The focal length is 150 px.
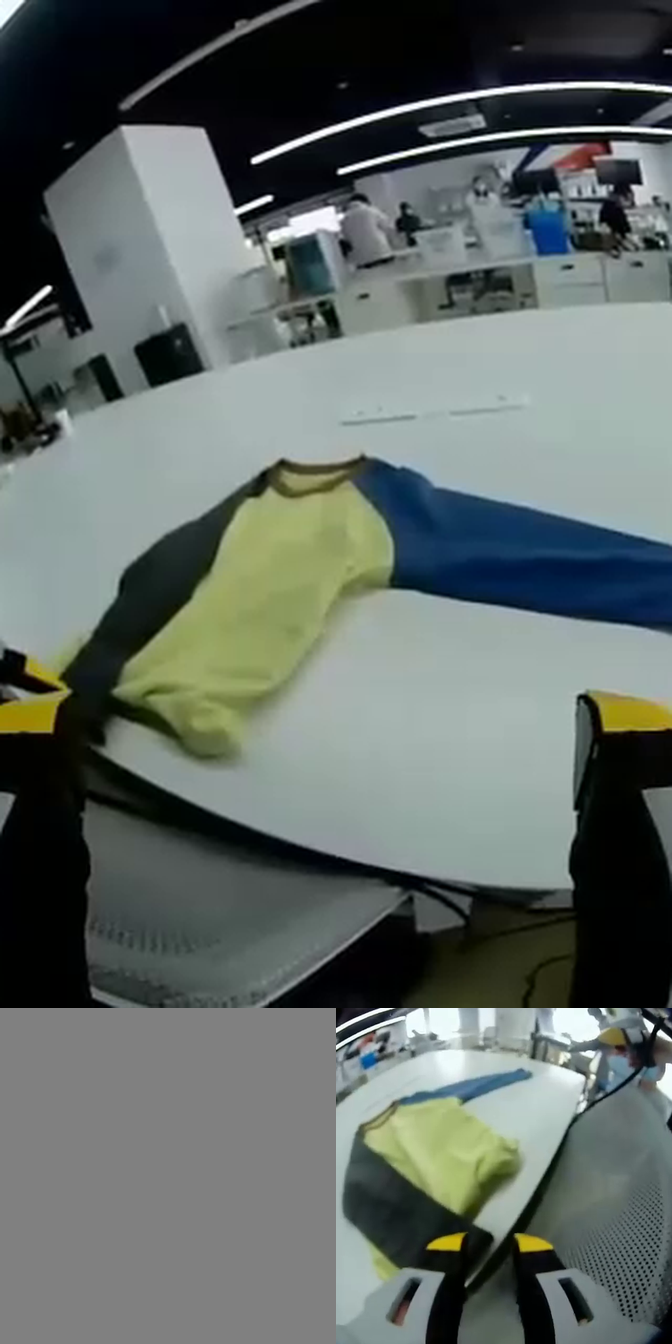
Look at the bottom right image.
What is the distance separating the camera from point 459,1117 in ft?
0.831

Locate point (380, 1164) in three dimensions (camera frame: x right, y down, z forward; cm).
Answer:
(-20.8, -1.9, 19.6)

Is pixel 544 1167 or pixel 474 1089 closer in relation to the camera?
pixel 544 1167

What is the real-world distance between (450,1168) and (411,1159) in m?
0.069

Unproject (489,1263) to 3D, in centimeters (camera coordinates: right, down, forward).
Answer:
(-1.4, 9.9, 15.1)

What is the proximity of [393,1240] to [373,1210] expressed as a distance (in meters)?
0.062

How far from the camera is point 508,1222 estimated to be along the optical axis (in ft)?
0.578

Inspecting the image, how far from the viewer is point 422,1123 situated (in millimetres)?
254

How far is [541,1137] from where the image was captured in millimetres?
261

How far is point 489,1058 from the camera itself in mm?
568

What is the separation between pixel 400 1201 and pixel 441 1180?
0.220 feet

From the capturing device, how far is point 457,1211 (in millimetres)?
157

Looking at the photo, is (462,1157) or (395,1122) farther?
(395,1122)

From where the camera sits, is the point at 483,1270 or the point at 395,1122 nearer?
the point at 483,1270

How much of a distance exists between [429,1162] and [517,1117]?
0.622 ft

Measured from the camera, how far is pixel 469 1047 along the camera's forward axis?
102.01 inches

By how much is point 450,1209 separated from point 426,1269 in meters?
0.100

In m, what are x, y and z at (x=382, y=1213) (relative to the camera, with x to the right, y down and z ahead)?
(-0.162, 0.053, 0.152)

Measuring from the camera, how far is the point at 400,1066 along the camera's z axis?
61.8 cm

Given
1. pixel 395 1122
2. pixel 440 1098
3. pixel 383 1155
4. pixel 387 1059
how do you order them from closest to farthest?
pixel 383 1155 → pixel 395 1122 → pixel 440 1098 → pixel 387 1059

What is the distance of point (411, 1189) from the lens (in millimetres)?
175

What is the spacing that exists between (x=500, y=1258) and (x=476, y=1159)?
0.411 ft

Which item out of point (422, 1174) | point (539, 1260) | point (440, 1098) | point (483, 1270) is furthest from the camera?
point (440, 1098)
